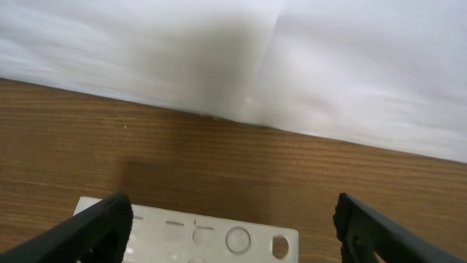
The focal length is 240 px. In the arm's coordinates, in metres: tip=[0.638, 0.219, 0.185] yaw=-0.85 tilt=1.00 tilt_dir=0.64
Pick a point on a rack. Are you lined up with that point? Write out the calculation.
Rack: pixel (163, 226)
Where the gripper would land if it went straight down: (216, 233)
Offset right in the image: about -0.041 m
Offset up in the image: about 0.004 m
Image right, in the arm's axes = (cos(yaw), sin(yaw)) = (cos(-0.85), sin(-0.85)) = (0.660, -0.751)
Image up, in the arm's axes = (-sin(yaw), cos(yaw)) = (0.751, 0.660)
Move = offset right * image right + offset up * image up = -0.041 * (0.660, -0.751) + 0.004 * (0.751, 0.660) = (-0.024, 0.033) m
Target = tip + move = (0.638, 0.219) + (-0.024, 0.033) = (0.614, 0.252) m
Length of the move = sqrt((-0.024)^2 + 0.033^2) = 0.041 m
Lined up (within 0.02 m)? 0.041 >= 0.02, so no
